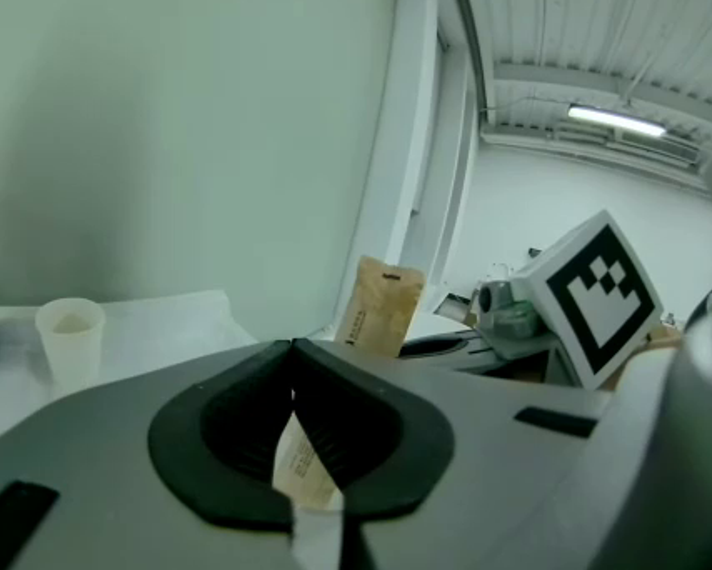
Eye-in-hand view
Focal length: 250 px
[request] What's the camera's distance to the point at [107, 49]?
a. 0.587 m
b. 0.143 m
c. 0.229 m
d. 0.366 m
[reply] b. 0.143 m
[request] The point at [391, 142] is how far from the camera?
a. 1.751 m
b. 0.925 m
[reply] b. 0.925 m
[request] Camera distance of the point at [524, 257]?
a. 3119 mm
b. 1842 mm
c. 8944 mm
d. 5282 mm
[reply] a. 3119 mm
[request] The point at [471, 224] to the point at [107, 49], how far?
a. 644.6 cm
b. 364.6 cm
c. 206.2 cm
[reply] b. 364.6 cm
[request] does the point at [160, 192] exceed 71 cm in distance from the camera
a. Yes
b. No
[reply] b. No
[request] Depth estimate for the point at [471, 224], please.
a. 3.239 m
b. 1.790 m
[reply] a. 3.239 m
